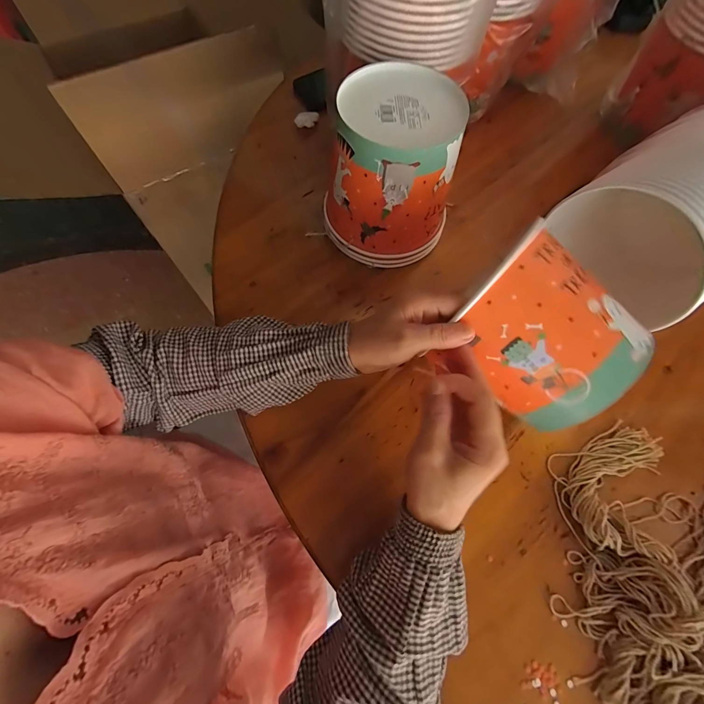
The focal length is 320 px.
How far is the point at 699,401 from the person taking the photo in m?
0.379

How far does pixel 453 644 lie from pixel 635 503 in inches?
9.67

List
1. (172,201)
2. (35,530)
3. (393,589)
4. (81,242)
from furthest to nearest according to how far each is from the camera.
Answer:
1. (81,242)
2. (172,201)
3. (393,589)
4. (35,530)

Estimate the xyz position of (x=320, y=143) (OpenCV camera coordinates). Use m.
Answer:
(-0.050, -0.327, 0.507)

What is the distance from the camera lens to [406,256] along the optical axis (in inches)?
16.65

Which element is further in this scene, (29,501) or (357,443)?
(357,443)

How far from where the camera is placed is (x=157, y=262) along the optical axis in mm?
1304

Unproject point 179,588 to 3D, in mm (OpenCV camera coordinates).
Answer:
(-148, 203, 277)

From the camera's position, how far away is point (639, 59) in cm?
49.0

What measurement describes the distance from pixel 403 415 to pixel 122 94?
68.2 centimetres

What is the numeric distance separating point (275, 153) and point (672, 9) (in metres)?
0.593

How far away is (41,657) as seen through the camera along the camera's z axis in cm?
19.6

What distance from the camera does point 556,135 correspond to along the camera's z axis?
0.559 meters

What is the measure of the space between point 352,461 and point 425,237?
0.283m

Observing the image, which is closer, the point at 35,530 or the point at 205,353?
the point at 35,530

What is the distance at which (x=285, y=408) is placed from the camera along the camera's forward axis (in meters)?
0.361

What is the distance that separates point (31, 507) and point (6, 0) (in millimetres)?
1861

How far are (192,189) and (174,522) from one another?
2.273 feet

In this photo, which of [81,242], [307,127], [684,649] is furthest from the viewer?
[81,242]

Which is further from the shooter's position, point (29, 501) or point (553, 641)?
point (553, 641)

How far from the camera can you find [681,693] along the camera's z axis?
26.7 cm

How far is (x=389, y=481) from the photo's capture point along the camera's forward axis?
1.100 ft

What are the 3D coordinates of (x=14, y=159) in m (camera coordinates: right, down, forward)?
(-0.555, -0.316, 0.531)
